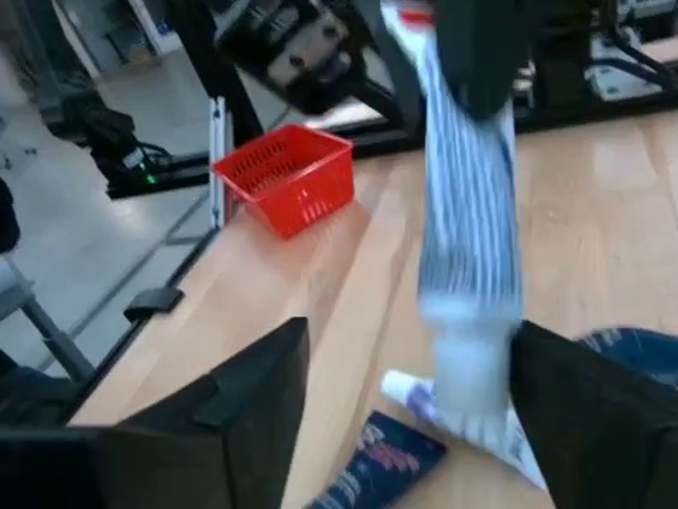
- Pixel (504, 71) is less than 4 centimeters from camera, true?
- No
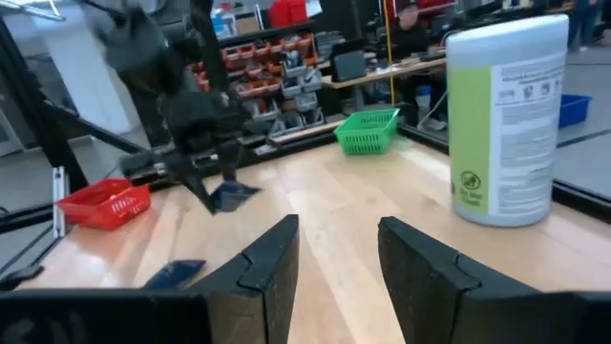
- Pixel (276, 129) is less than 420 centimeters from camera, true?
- Yes
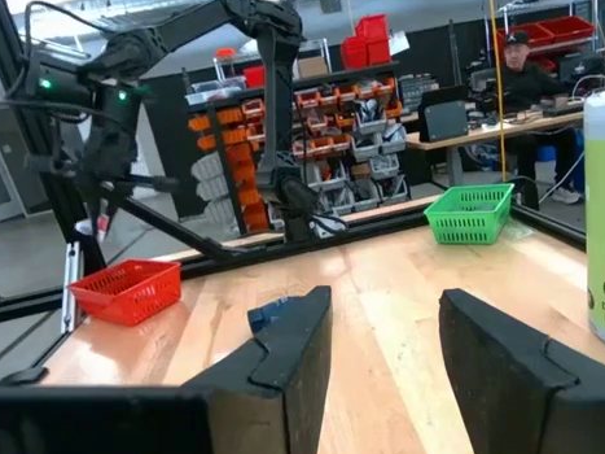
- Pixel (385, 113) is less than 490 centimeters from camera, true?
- Yes
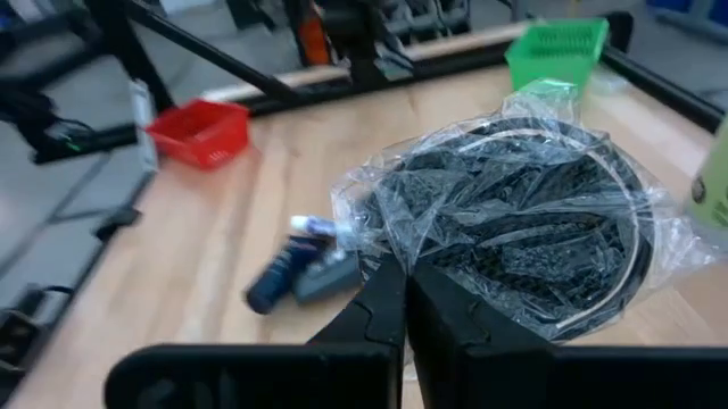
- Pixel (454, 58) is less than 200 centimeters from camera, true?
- Yes
